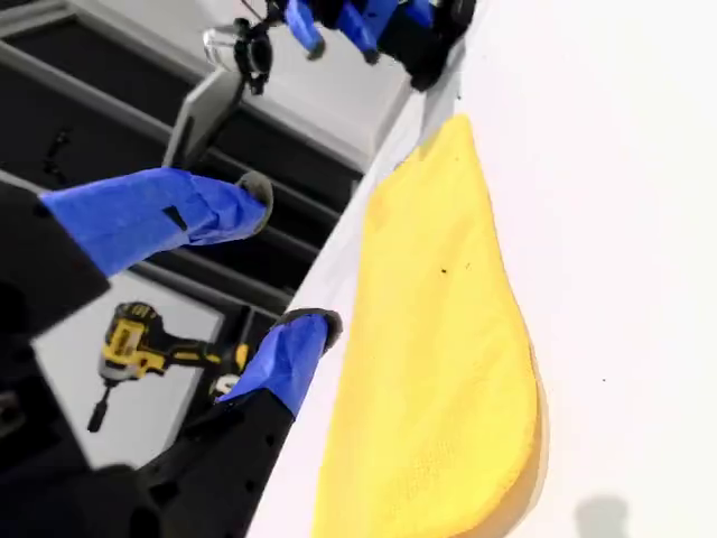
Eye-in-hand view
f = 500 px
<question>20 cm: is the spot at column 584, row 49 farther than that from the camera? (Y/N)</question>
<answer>Y</answer>
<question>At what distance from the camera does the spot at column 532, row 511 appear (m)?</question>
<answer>0.17 m</answer>
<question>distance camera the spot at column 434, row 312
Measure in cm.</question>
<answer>30 cm</answer>
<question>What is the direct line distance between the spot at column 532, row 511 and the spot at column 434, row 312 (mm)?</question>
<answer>145 mm</answer>
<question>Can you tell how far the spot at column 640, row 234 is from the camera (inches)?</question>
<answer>7 in</answer>
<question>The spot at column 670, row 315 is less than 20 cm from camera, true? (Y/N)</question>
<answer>Y</answer>
